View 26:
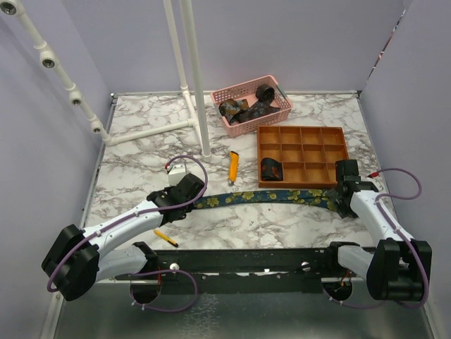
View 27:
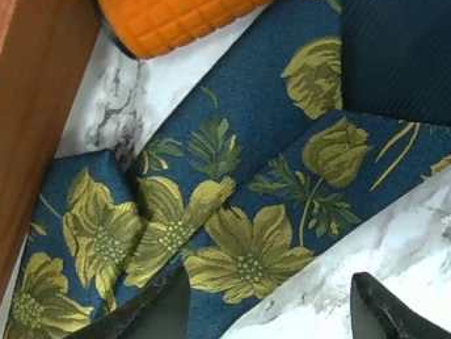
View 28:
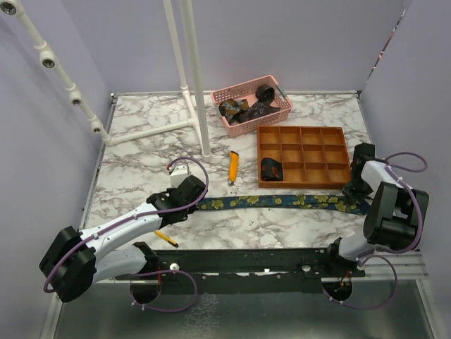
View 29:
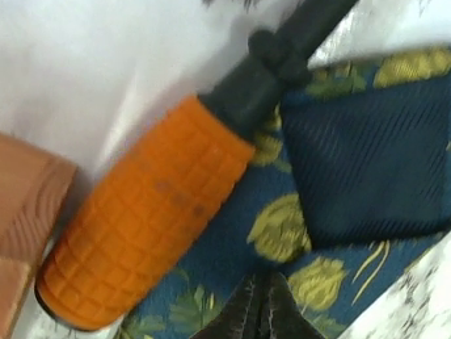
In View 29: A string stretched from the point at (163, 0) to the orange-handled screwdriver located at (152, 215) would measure 5 cm.
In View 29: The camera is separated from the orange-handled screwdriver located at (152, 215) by 12 cm.
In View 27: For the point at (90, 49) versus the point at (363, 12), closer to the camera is the point at (363, 12).
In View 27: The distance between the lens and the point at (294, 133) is 15 cm.
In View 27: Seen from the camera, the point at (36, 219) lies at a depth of 18 cm.
